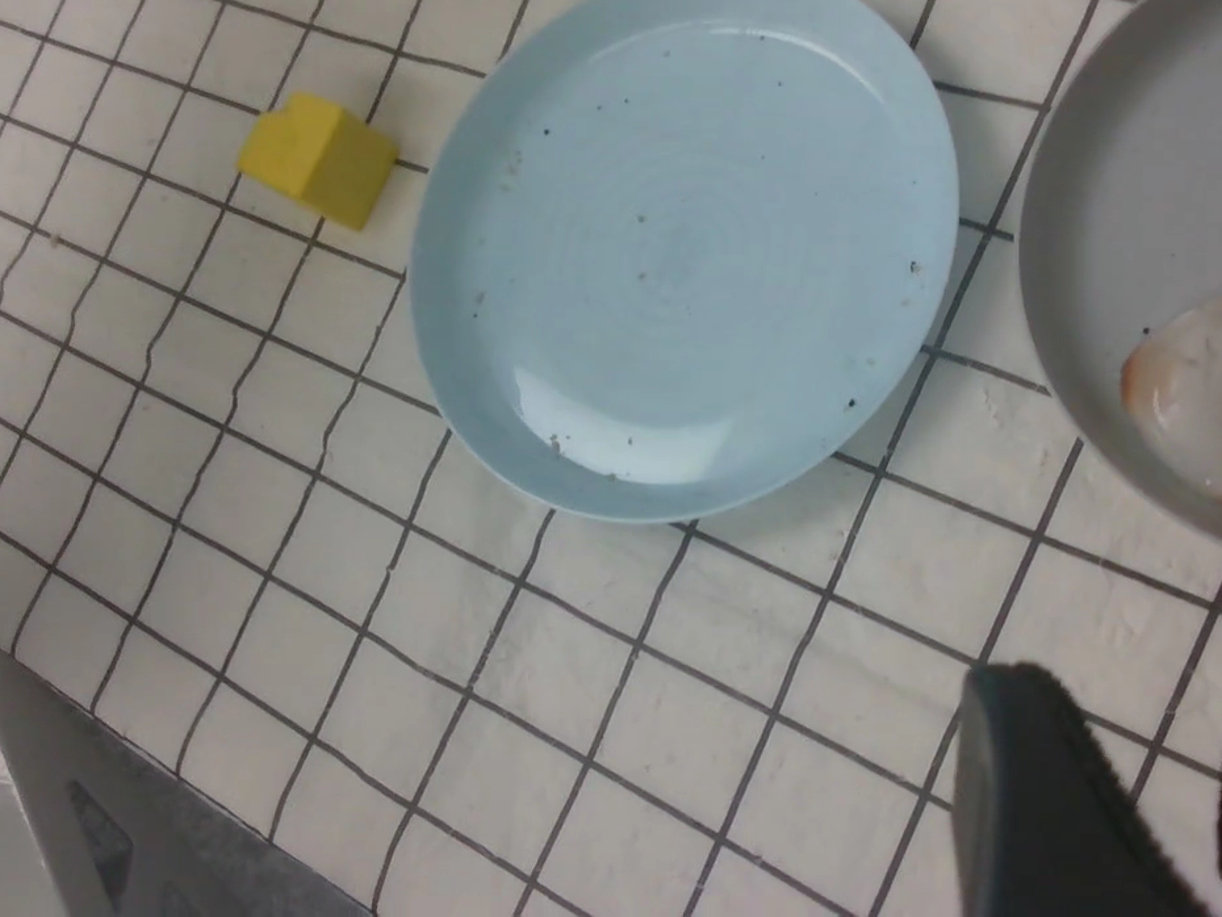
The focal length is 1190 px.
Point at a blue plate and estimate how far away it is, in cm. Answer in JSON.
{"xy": [682, 251], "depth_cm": 39.3}
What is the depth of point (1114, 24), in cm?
33.1
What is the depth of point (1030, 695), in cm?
10.2
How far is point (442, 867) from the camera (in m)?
0.38
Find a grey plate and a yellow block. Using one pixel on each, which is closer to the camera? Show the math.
Grey plate: at (1213, 91), depth ≈ 33.7 cm
Yellow block: at (314, 153), depth ≈ 42.0 cm
Comparison: 33.7 < 42.0
Answer: grey plate
